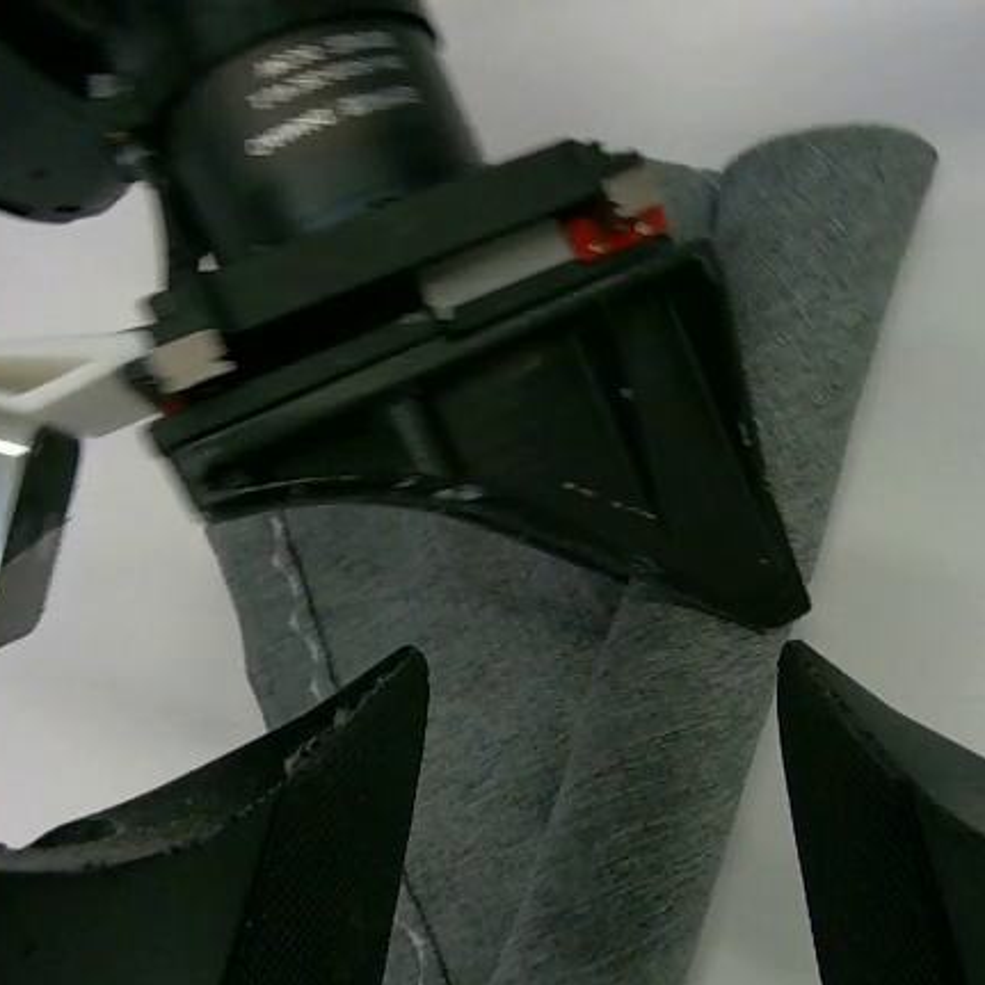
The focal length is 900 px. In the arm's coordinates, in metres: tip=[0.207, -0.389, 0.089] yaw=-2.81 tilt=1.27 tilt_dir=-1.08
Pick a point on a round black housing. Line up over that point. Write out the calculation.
Round black housing: at (321, 94)
Where the gripper would land: (703, 713)
Offset right in the picture ≈ -0.024 m
Offset up in the picture ≈ 0.088 m
Picture right, in the arm's axes = (cos(yaw), sin(yaw)) = (cos(-2.81), sin(-2.81)) = (-0.946, -0.326)
Picture up, in the arm's axes = (-sin(yaw), cos(yaw)) = (0.326, -0.946)
Move = offset right · picture right + offset up · picture up = -0.024 · (-0.946, -0.326) + 0.088 · (0.326, -0.946) = (0.051, -0.075) m
Target = tip + move = (0.207, -0.389) + (0.051, -0.075) = (0.258, -0.464) m
Length of the move = √(0.051² + (-0.075)²) = 0.091 m
Lined up already (within 0.02 m)? 0.091 ≥ 0.02, so no
